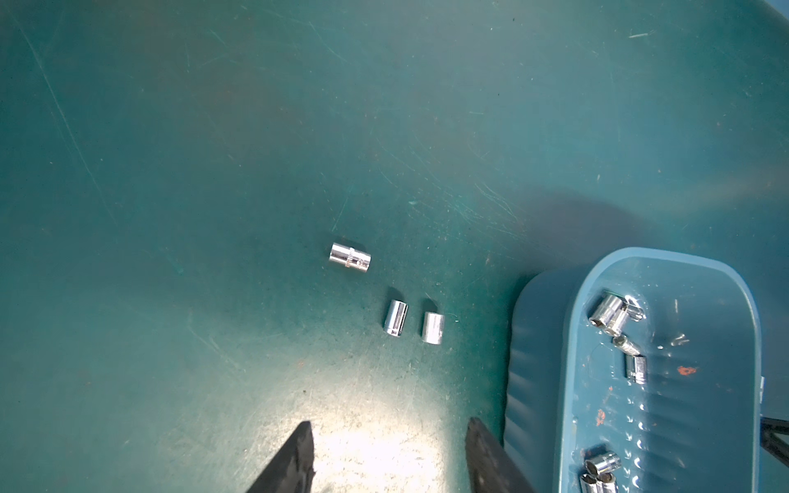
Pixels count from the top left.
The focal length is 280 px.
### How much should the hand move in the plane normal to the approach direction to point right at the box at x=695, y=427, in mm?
Right: 224 mm, down: 108 mm

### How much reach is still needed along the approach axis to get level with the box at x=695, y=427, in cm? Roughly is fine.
6 cm

